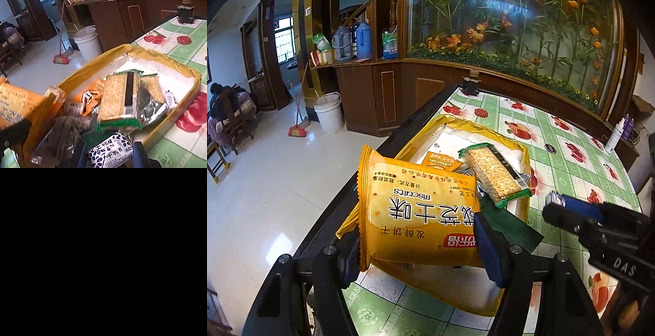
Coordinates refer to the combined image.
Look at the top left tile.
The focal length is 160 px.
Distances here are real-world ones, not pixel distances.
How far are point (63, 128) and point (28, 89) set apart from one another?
81.31 inches

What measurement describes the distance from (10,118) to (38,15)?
378.3 centimetres

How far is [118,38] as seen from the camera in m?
1.610

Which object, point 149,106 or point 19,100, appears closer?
point 19,100

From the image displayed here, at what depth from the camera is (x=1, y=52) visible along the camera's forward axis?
8.507ft

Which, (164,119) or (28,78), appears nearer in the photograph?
(164,119)

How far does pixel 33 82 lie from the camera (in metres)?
2.156

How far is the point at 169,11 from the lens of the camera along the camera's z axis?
1.178 meters

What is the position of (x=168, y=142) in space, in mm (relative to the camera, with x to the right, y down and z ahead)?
(88, 77, 199)

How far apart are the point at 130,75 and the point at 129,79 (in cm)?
1.1

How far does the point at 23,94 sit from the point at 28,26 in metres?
4.260

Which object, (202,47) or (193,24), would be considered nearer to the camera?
(202,47)

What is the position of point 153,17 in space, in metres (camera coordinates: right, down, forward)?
(0.441, -0.604, 1.338)

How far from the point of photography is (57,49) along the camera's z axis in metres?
2.830

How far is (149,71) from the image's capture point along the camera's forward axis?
320 mm

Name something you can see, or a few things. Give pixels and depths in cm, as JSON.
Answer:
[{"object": "small white-and-blue packet", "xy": [108, 155], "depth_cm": 11.7}]

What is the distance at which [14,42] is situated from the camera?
2.815 metres

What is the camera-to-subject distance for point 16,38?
285.1 centimetres
